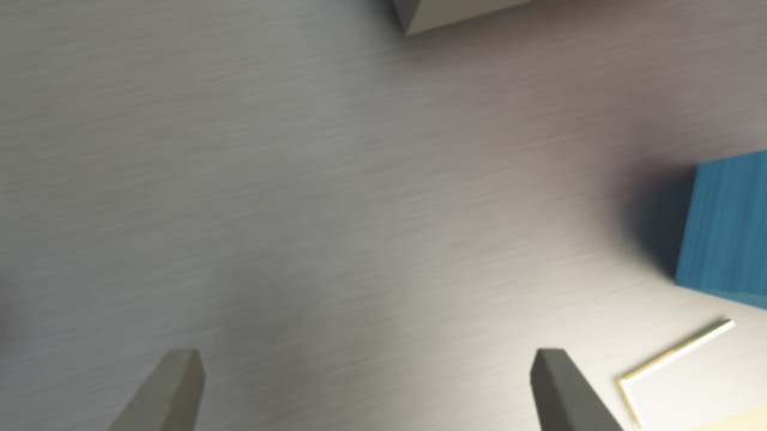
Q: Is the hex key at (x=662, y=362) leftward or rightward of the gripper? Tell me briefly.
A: The hex key at (x=662, y=362) is positioned to the gripper's right.
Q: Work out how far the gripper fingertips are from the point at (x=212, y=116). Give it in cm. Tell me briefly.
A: The distance from the fingertips to the point at (x=212, y=116) is 10.1 centimeters.
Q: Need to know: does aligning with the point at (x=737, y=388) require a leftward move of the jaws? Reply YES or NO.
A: NO
